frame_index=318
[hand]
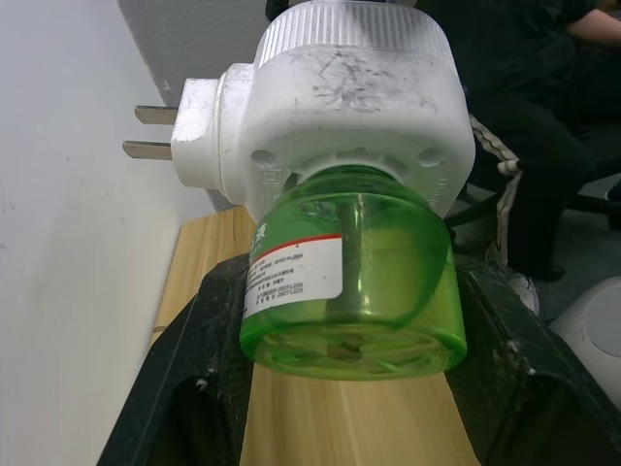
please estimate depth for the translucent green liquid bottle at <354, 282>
The translucent green liquid bottle at <354, 282> sits about 5.9 cm away.
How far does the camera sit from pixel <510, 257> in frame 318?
About 95.9 cm from the camera.
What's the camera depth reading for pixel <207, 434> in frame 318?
I'd estimate 6.2 cm.
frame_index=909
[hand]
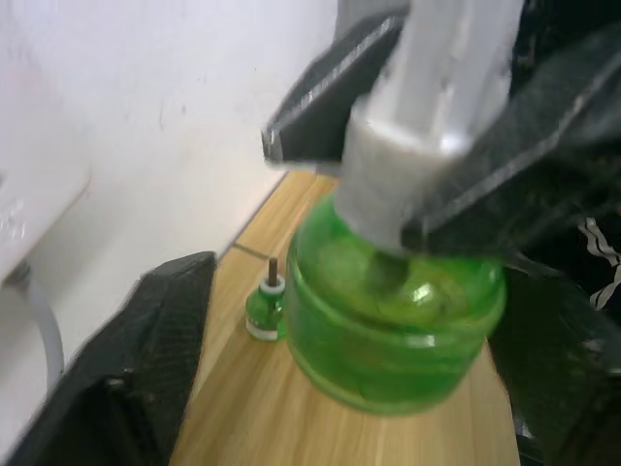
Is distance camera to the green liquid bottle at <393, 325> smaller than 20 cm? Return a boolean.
True
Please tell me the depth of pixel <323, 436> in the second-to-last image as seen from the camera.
Its depth is about 28.7 cm.
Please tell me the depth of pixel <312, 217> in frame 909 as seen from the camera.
It's about 8.1 cm away.
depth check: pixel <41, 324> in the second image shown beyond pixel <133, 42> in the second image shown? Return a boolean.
False
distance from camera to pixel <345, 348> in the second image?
7.5 cm from the camera.
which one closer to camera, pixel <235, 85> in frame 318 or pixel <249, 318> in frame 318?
Pixel <249, 318> in frame 318, it seems.
